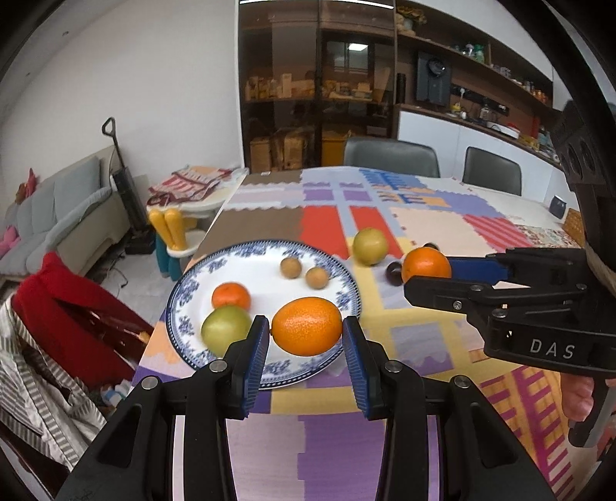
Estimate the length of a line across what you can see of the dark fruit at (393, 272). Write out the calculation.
Actual size ≈ 3.0 cm
Endpoints: (393, 261), (394, 285)
Size in pixels = √((394 - 393)² + (285 - 261)²) = 24 px
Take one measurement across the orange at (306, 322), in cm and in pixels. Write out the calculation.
Actual size ≈ 3.0 cm
Endpoints: (306, 297), (306, 356)
Size in pixels = 356 - 297 = 59 px
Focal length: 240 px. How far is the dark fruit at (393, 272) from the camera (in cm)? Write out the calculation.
Distance from the camera = focal length · actual size / size in pixels = 240 · 3.0 / 24 = 30.0 cm
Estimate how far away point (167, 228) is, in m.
1.084
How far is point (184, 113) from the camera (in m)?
1.234
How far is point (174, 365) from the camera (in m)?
0.190
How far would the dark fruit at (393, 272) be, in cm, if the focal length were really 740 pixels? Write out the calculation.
Distance from the camera = focal length · actual size / size in pixels = 740 · 3.0 / 24 = 92.5 cm
